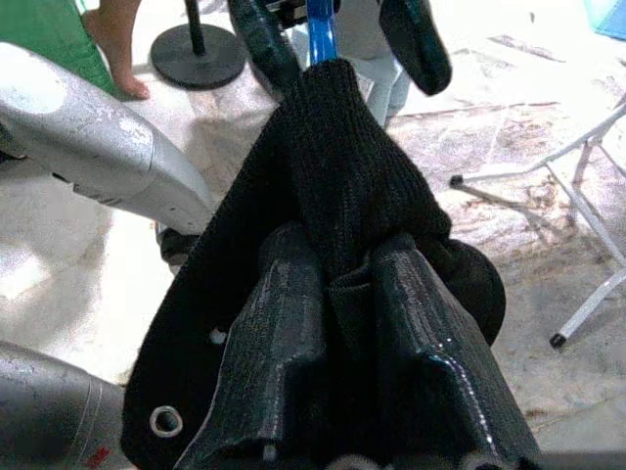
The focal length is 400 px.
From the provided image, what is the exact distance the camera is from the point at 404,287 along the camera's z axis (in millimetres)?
66

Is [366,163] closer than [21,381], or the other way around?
[366,163]

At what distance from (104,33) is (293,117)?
45.25 inches

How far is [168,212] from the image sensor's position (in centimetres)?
40.9

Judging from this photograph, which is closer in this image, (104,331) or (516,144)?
(104,331)

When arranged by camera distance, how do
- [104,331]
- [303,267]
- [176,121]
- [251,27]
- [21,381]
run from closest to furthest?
[303,267]
[251,27]
[21,381]
[104,331]
[176,121]

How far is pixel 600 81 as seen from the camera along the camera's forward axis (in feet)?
4.692

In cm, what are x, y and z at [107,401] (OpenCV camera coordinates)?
(-16.1, 13.5, 31.0)

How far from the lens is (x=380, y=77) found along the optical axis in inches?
37.63

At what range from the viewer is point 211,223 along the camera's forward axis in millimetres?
100

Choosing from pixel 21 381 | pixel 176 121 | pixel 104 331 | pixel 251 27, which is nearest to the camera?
pixel 251 27

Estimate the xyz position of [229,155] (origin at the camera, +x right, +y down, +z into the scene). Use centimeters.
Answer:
(-22.7, -20.4, 108.1)

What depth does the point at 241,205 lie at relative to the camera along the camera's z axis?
0.095 meters

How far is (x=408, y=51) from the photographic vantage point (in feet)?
0.636

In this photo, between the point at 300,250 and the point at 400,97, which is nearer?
the point at 300,250

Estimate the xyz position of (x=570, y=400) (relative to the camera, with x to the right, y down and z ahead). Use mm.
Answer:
(575, 380, 881)

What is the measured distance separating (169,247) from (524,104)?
4.223 feet

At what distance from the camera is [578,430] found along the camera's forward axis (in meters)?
0.855

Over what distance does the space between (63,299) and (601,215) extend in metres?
1.429

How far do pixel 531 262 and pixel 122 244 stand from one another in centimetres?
104.0

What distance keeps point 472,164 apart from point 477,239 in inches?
9.76

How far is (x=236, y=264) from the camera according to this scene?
0.102m

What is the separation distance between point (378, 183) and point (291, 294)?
3.0cm
